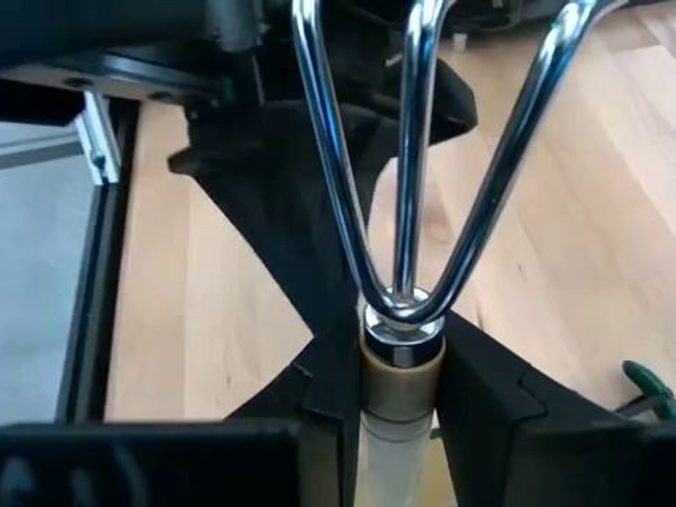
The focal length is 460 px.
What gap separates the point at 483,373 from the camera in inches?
2.82

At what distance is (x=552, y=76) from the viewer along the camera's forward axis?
6.0cm

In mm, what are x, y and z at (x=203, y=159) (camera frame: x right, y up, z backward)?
(-42, 29, -144)

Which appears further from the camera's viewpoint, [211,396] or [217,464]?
[211,396]

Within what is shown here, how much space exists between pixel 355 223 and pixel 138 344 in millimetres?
266

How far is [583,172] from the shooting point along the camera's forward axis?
329 mm

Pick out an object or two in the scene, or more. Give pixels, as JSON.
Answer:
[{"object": "fork", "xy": [399, 211]}]

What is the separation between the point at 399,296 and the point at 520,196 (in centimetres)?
27.3

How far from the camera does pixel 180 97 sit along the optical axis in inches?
5.04

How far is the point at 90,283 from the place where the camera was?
32.6 centimetres

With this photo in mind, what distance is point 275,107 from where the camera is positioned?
12.3 centimetres

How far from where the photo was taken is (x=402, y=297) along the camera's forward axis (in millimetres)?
84

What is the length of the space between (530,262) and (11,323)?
56.69 inches

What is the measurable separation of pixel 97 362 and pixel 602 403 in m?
0.303

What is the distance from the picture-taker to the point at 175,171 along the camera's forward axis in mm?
151

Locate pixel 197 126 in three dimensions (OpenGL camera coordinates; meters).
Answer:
(-0.042, 0.038, -0.139)

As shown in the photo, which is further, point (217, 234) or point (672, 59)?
point (672, 59)

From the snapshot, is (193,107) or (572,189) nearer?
(193,107)
